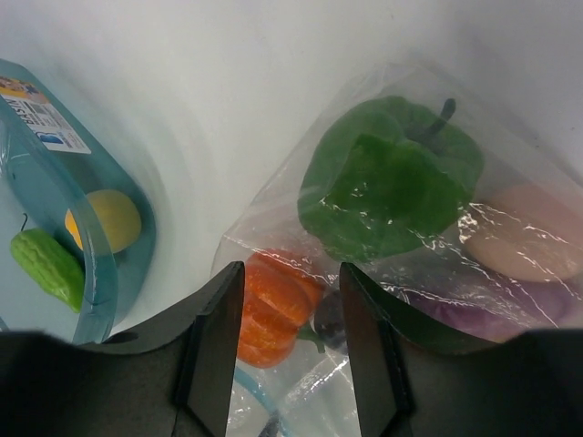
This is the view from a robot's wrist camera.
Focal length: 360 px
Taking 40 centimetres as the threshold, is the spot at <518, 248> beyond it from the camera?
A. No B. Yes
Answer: A.
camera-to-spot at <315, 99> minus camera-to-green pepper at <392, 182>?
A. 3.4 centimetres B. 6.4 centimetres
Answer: B.
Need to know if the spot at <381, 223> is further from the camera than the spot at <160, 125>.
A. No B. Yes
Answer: A.
